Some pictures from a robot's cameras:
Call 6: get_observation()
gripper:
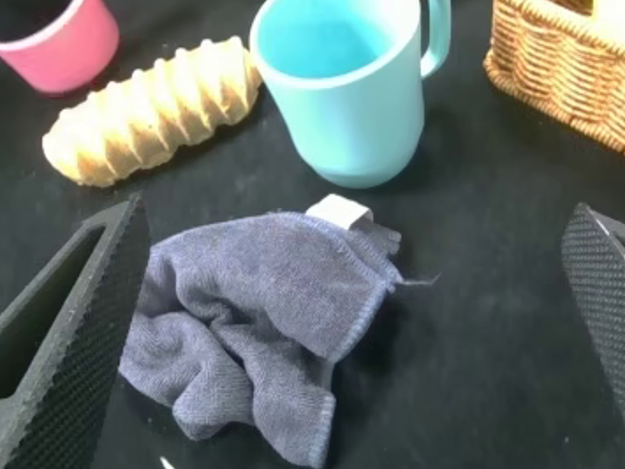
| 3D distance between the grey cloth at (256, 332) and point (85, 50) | 10.0 inches |
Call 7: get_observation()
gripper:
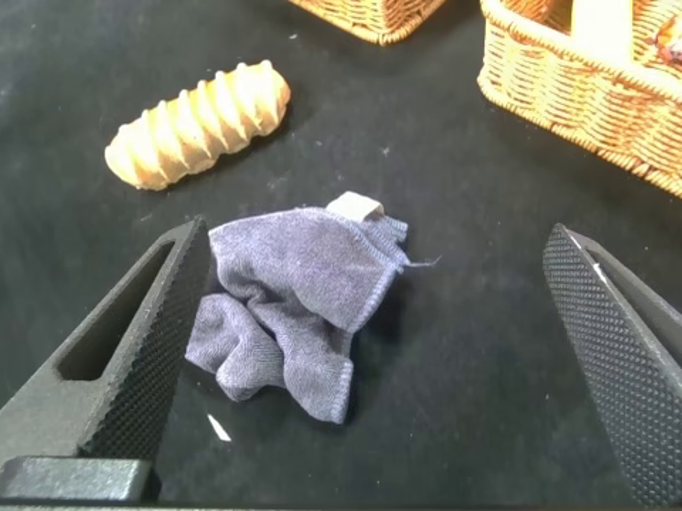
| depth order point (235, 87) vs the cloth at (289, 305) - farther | point (235, 87) |
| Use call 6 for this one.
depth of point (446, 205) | 12.1 inches |
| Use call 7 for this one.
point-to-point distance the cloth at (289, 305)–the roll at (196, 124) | 6.5 inches |
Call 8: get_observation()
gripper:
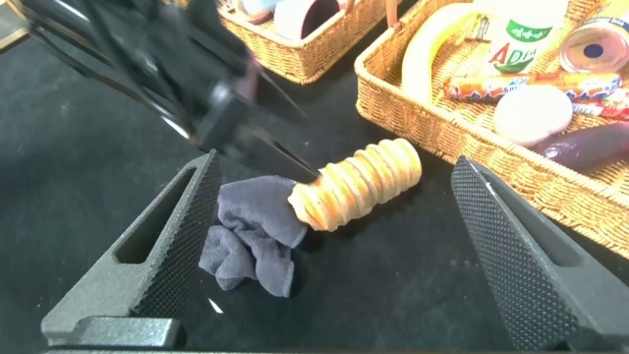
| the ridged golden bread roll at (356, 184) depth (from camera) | 11.8 inches |
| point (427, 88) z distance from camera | 14.4 inches |
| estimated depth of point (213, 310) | 12.3 inches |
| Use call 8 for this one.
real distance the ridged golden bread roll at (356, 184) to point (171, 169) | 9.9 inches |
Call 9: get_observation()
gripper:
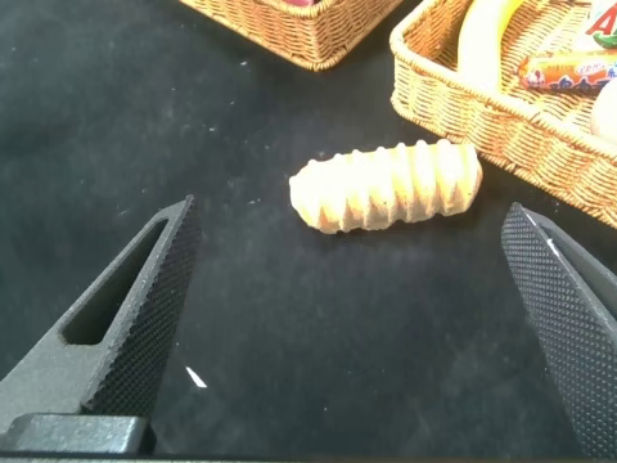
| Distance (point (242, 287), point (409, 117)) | 8.0 inches |
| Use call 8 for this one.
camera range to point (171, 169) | 16.2 inches |
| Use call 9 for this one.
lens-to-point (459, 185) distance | 11.6 inches |
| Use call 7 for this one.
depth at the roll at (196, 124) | 13.2 inches |
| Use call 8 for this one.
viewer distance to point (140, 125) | 18.3 inches |
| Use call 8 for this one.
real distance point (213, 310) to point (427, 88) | 13.0 inches |
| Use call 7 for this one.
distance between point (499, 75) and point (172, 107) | 9.2 inches |
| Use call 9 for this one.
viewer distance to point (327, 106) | 15.6 inches |
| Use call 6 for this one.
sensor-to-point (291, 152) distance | 13.9 inches |
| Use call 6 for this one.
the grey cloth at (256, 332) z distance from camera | 10.4 inches |
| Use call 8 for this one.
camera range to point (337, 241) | 12.9 inches |
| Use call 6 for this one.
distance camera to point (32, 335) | 3.6 inches |
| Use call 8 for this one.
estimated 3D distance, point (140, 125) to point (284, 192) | 11.2 inches |
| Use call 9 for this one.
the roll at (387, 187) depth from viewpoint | 12.0 inches |
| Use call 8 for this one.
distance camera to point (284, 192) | 12.4 inches |
